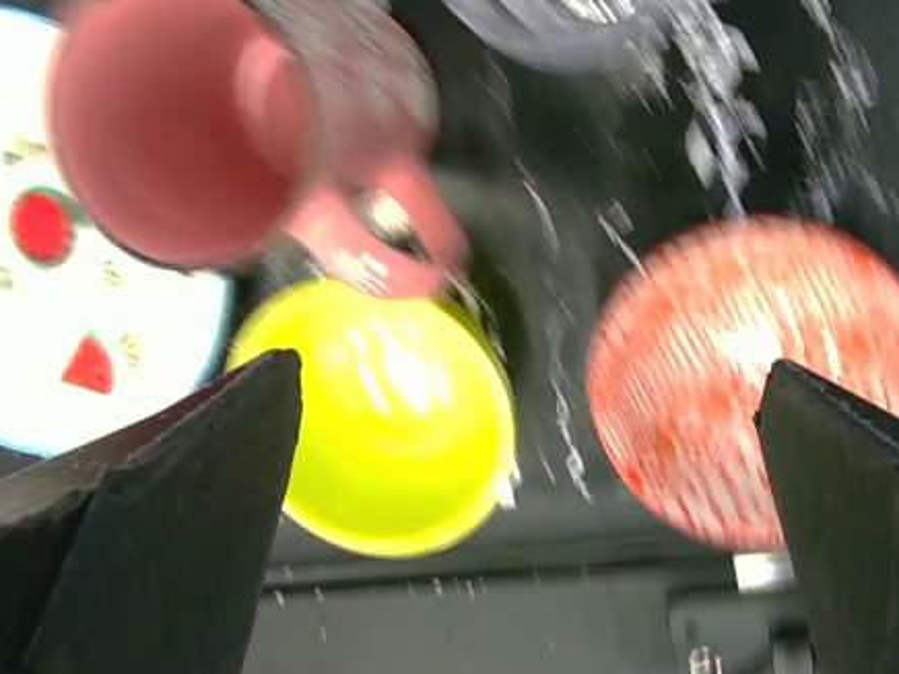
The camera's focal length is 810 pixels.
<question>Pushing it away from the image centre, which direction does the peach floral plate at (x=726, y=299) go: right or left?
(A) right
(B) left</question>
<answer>(A) right</answer>
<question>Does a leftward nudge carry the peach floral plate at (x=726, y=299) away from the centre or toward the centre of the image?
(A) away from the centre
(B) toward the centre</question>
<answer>(B) toward the centre</answer>
